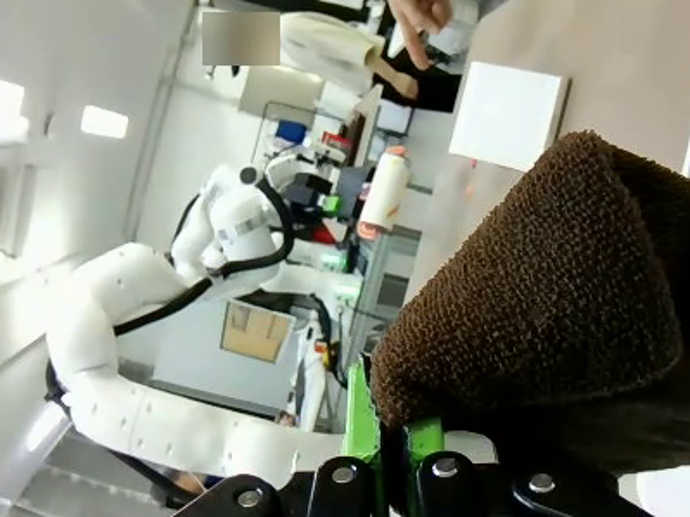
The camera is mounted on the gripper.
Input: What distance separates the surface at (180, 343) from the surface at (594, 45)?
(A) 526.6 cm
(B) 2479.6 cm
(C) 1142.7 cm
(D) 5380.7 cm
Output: (A) 526.6 cm
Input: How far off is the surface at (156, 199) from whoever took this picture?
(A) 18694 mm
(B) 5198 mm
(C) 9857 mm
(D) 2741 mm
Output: (B) 5198 mm
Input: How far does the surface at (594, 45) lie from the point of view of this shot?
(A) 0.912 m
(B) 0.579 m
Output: (B) 0.579 m
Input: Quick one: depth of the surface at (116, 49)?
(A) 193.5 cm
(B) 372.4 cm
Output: (B) 372.4 cm
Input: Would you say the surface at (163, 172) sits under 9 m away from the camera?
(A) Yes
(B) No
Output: (A) Yes
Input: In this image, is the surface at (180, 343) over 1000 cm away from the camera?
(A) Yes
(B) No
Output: (B) No
